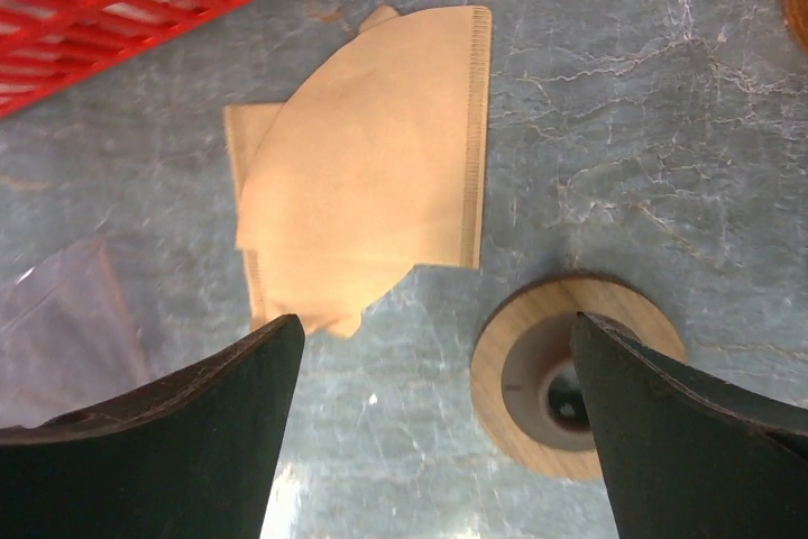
Question: Could you tell me how far to the left or right the brown paper coffee filter located at (366, 171) is from the fingers (millimeters)? Roughly is fine. Leave out the unit. Positive means right.
Answer: -32

Question: How much more forward travel do the fingers need to be level with the brown paper coffee filter located at (366, 171) (millimeters)? Roughly is fine. Leave out the unit.
Answer: 96

